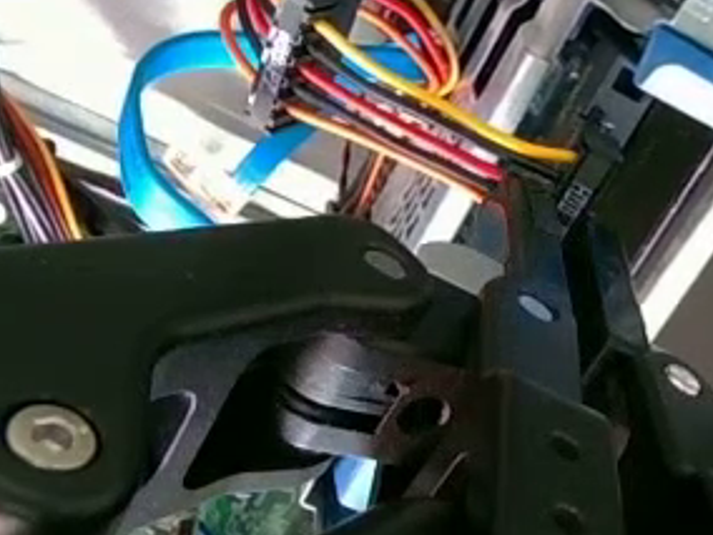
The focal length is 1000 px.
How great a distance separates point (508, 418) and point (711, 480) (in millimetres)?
24

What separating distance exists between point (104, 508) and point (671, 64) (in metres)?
0.10

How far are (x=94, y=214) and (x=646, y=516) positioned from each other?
18.8cm

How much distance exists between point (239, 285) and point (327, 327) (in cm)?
1.2

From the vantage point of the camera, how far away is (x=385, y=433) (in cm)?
11.8

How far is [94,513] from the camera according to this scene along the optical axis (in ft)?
0.24

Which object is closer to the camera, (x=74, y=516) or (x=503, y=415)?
(x=74, y=516)

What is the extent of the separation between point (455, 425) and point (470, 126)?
0.07 meters

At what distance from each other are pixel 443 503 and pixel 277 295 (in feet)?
0.09

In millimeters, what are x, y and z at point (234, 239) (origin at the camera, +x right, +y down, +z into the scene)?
(-13, -3, 107)

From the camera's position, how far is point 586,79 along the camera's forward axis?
156 mm

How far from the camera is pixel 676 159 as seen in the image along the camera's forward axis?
15.7cm

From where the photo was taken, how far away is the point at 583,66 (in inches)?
6.21

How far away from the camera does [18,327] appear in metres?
0.08

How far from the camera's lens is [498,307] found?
12.3 centimetres

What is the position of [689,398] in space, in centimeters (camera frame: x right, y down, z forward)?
(4.2, 1.6, 12.1)

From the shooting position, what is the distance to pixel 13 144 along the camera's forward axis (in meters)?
0.24

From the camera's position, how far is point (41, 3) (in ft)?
0.99

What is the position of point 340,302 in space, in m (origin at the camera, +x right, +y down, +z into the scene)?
(-0.002, 0.004, 0.107)
